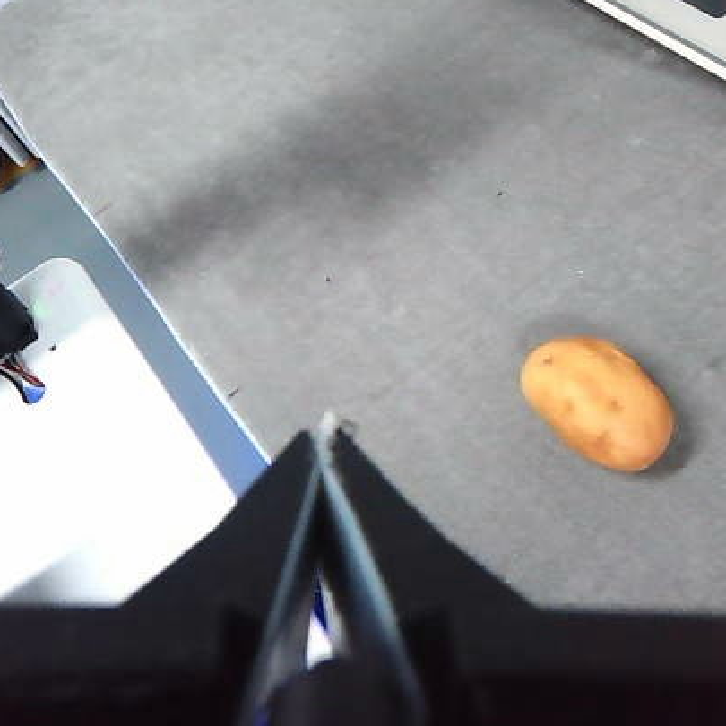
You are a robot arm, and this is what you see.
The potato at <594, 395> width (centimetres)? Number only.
5.9
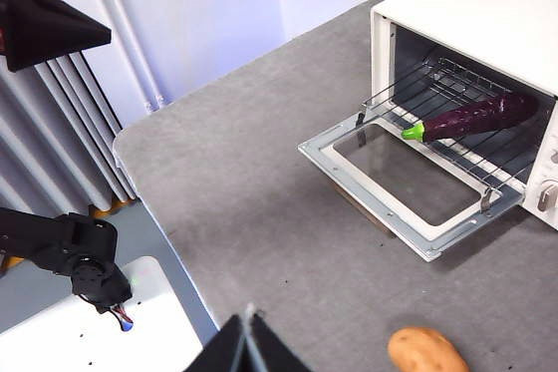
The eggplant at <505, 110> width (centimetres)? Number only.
3.8
